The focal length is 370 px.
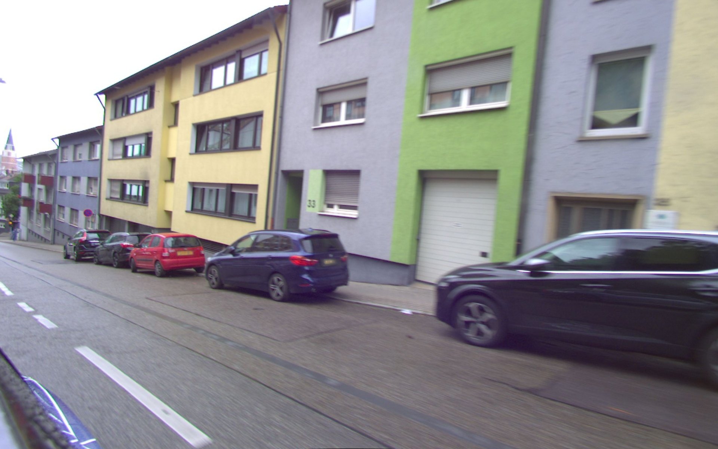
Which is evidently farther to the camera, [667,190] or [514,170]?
[514,170]

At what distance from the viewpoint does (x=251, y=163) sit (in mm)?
14517

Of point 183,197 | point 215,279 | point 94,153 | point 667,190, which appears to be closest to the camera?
point 667,190

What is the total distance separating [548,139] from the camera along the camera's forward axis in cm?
765

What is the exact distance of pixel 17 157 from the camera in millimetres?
49496

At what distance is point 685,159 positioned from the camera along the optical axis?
6262 millimetres

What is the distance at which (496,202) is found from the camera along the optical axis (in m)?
8.61

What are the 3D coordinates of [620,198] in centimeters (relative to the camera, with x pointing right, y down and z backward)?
(502, -44, -702)

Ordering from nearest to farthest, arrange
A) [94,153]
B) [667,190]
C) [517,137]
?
[667,190] < [517,137] < [94,153]

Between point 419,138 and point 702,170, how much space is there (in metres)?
5.47

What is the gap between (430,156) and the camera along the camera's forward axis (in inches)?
369

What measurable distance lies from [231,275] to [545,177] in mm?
7698

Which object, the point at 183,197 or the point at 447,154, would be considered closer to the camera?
the point at 447,154

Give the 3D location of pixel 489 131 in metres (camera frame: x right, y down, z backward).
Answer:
(3.07, -2.01, -8.41)

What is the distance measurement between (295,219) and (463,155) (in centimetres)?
738

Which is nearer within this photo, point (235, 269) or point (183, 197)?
point (235, 269)

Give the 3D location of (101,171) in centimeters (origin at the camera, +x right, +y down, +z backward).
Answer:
(-1870, -370, -2774)

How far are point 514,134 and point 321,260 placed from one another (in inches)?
195

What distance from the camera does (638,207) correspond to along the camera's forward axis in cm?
680

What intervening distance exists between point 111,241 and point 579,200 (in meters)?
17.8

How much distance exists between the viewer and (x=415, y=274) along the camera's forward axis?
9960 millimetres

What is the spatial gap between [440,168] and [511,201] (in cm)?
210

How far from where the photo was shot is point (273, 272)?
28.5ft
